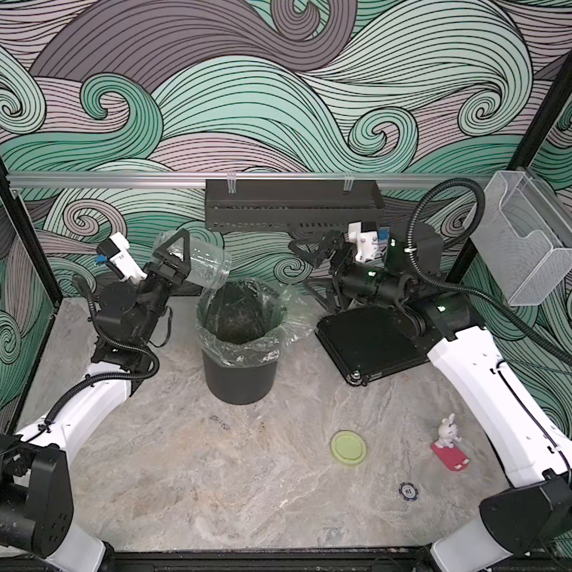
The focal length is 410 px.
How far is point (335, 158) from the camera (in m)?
0.95
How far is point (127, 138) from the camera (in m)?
0.91
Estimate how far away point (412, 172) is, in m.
0.98
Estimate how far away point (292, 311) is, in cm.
85.3
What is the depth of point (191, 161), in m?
0.96
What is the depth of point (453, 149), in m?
0.93
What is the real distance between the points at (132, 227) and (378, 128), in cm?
64.5
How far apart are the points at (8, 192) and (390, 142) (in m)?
0.90
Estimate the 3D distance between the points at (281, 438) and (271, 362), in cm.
23.5
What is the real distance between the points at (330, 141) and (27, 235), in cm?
79.8
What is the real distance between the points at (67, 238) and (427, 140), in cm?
93.4
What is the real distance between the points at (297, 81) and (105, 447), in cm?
88.4
